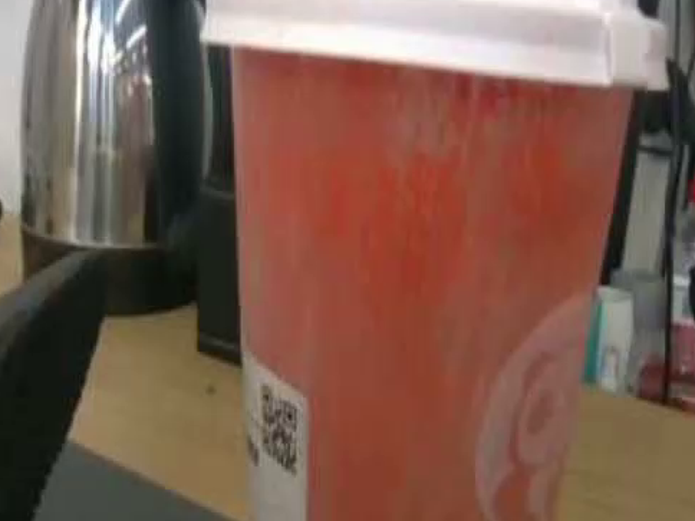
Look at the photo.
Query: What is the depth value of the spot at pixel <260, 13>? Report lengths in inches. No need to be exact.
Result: 4
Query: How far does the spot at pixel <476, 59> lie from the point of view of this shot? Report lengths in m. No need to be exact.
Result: 0.09
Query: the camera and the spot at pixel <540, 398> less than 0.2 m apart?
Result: yes
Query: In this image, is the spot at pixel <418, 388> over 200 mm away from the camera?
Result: no
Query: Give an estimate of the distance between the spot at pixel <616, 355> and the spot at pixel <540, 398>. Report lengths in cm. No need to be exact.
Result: 81
